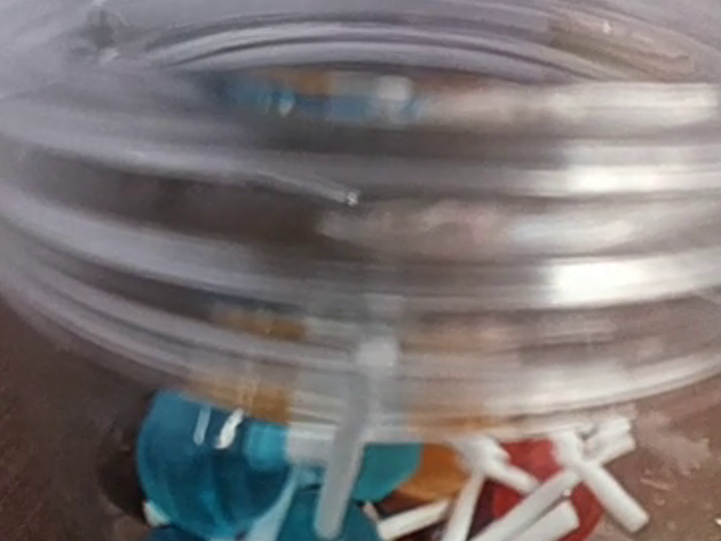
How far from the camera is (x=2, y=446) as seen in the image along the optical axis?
14.8 cm

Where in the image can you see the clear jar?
(405, 175)

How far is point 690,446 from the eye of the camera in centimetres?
16.0

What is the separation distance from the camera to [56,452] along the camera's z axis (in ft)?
0.490

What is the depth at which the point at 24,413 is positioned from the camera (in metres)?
0.160
